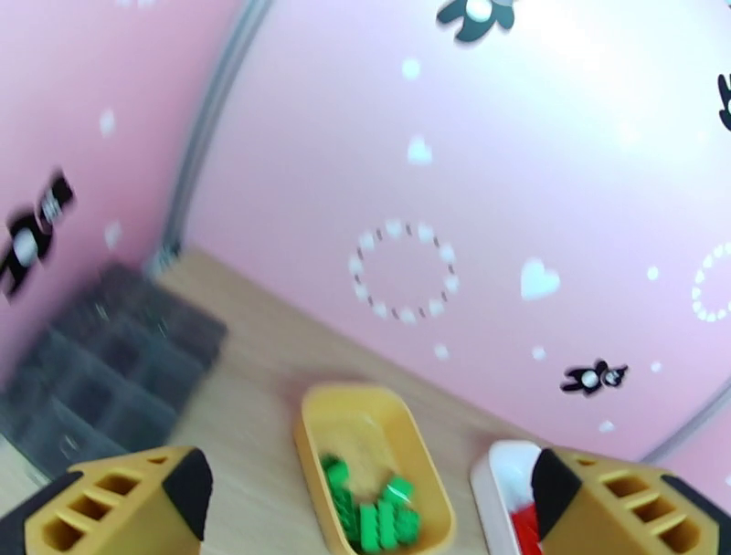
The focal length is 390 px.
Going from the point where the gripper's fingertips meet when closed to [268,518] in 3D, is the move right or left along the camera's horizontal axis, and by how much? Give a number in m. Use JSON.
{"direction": "left", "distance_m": 0.116}

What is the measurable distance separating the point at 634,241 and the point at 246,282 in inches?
25.44

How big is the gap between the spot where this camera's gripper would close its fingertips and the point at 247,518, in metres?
0.361

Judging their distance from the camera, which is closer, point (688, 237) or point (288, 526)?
point (288, 526)

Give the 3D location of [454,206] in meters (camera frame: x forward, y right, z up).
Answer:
(0.524, 0.121, 0.111)

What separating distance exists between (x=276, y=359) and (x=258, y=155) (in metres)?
0.303

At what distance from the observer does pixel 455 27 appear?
39.8 centimetres

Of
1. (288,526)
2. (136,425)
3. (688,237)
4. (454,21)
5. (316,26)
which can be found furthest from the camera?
(688,237)

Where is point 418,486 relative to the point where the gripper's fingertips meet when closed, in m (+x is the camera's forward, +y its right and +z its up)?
(0.376, 0.065, -0.224)

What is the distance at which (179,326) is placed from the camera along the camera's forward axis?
42.9cm

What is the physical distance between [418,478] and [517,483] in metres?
0.246

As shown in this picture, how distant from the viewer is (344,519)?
383mm

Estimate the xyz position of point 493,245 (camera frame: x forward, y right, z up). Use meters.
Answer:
(0.541, 0.184, 0.059)

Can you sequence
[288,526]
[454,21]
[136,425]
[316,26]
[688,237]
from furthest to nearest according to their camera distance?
[688,237]
[316,26]
[454,21]
[288,526]
[136,425]

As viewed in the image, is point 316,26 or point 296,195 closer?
point 316,26

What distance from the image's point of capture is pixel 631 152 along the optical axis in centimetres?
42.6

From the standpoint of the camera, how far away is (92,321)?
35.8 centimetres

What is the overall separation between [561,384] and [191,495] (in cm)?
71.3

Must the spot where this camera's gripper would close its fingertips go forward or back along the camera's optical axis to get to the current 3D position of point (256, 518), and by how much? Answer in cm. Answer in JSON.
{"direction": "forward", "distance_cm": 26.6}

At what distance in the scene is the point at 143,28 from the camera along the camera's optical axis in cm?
27.2

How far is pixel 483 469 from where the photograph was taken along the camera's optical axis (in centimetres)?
50.9

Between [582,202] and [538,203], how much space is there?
0.231ft

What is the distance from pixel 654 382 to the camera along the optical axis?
60.6cm

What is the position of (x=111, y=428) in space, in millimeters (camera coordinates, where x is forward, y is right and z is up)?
(292, -253, -141)

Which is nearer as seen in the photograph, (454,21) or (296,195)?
(454,21)

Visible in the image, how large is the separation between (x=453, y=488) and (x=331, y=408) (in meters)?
0.234

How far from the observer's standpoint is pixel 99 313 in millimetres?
370
